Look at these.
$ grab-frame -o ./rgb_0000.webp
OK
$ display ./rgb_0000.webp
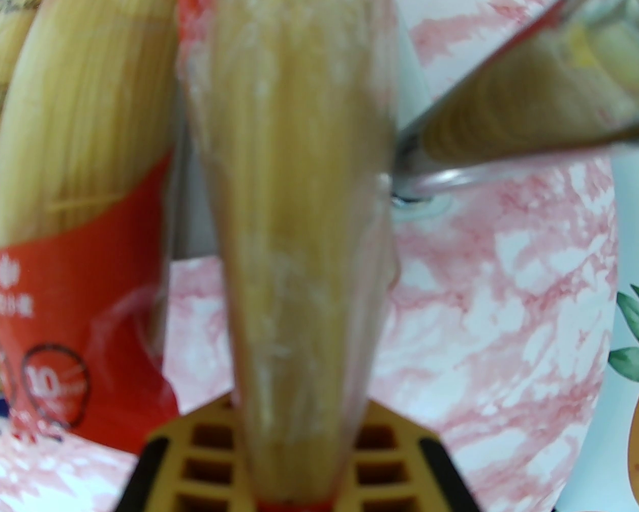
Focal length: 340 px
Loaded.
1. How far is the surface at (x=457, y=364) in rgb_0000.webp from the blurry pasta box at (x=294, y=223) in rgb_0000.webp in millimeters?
About 198 mm apart.
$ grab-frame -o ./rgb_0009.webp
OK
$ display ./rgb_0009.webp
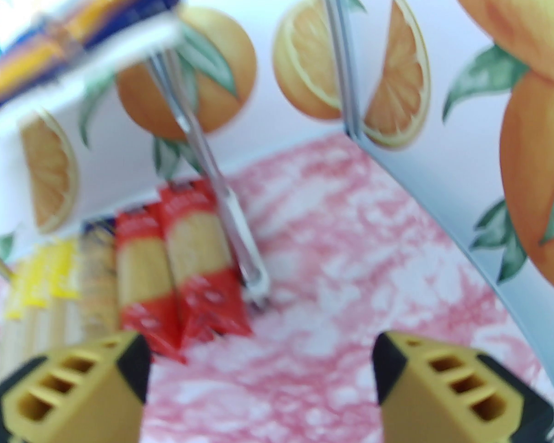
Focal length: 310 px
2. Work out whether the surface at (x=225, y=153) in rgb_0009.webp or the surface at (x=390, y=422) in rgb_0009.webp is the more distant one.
The surface at (x=225, y=153) in rgb_0009.webp.
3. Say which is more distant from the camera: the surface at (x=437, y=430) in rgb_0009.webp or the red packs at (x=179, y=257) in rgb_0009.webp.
The red packs at (x=179, y=257) in rgb_0009.webp sits farther back.
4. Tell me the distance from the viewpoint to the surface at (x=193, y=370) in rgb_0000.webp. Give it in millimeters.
Looks like 176 mm.
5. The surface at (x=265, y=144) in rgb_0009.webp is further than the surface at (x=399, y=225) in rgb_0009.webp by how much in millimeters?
201 mm more distance.
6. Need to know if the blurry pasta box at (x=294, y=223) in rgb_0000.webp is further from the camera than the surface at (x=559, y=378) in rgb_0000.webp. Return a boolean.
false
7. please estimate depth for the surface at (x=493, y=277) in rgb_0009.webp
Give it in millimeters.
About 373 mm from the camera.
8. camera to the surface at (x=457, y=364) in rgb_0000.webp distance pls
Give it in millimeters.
It's roughly 203 mm from the lens.
